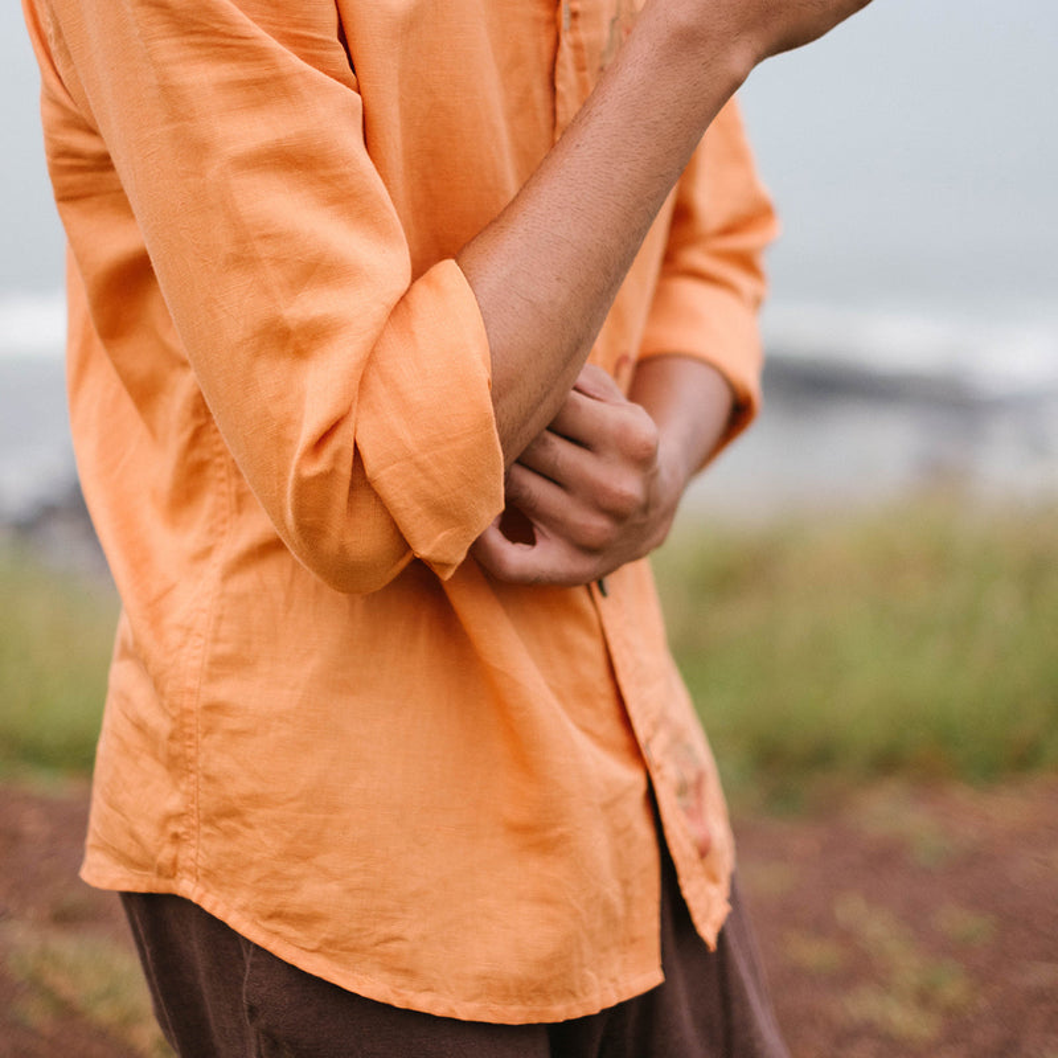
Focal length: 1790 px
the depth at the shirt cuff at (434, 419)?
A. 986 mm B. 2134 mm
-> A.
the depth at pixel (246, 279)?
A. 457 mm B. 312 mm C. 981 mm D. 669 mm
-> C.
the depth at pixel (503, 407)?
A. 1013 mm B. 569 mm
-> A.
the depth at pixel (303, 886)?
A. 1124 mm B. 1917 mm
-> A.
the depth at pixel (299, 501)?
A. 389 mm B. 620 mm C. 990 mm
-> C.
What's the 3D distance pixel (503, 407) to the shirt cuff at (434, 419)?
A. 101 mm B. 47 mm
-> B.
